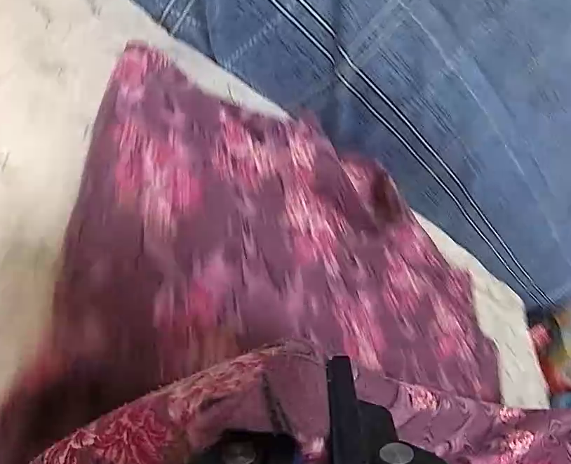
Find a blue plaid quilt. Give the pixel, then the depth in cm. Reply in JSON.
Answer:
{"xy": [407, 10], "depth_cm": 32.0}

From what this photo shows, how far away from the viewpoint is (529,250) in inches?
21.30

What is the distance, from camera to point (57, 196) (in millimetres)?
173

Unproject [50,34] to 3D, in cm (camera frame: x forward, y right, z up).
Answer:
(19.9, -13.4, 11.3)

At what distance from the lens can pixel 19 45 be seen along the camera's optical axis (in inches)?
7.11

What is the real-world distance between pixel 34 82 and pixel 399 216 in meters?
0.297

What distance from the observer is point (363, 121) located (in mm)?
394

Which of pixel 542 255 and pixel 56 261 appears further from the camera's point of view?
pixel 542 255

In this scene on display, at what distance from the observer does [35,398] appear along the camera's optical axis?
0.444 feet

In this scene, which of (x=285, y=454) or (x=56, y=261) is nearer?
(x=285, y=454)

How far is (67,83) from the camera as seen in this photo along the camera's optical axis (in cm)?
19.6

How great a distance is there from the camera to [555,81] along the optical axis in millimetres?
392

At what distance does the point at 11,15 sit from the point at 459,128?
41.1 centimetres

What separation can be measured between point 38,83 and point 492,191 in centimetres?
47.5

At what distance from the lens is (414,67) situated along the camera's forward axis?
36.4 cm

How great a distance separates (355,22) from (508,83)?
18.8 centimetres

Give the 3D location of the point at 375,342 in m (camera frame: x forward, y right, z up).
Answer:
(0.277, 0.060, -0.074)

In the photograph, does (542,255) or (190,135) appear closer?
(190,135)
